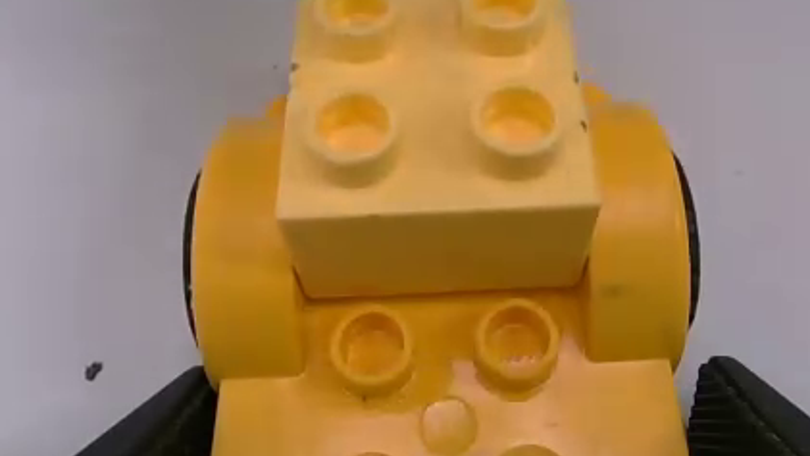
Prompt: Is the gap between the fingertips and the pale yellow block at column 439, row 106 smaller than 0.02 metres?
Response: no

